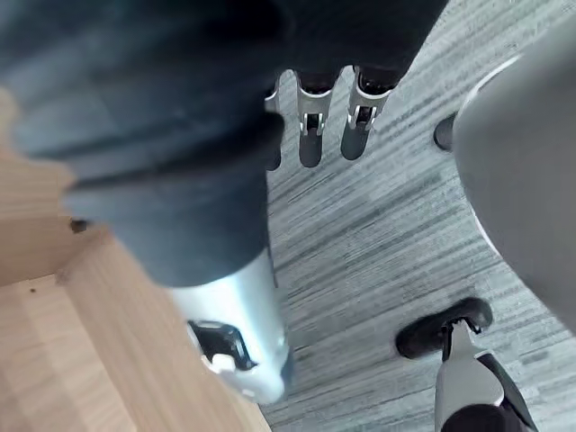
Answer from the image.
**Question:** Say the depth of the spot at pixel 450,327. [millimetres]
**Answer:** 509 millimetres.

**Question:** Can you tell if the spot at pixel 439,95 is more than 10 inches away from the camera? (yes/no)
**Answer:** Yes.

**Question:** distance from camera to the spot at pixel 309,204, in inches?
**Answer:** 23.8 inches.

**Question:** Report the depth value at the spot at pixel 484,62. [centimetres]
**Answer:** 47.0 centimetres.

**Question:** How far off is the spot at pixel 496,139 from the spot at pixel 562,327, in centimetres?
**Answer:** 57.9 centimetres.

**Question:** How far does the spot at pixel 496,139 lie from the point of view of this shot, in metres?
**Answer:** 0.127 metres.

